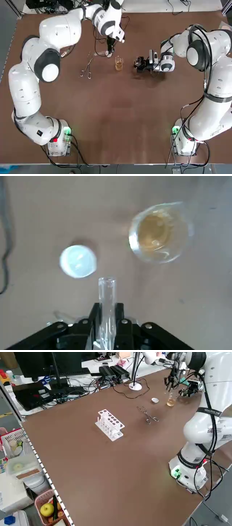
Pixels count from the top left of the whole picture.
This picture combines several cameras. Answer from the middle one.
Point <139, 202> lies at roughly 25.9 cm from the camera.
The little white dish seen at <78, 261> lies at roughly 28.0 cm from the camera.
Point <108, 183> lies at roughly 25.0 cm from the camera.
Point <20, 193> lies at roughly 25.8 cm from the camera.
Point <187, 190> lies at roughly 25.2 cm from the camera.
Point <85, 229> lies at roughly 27.8 cm from the camera.
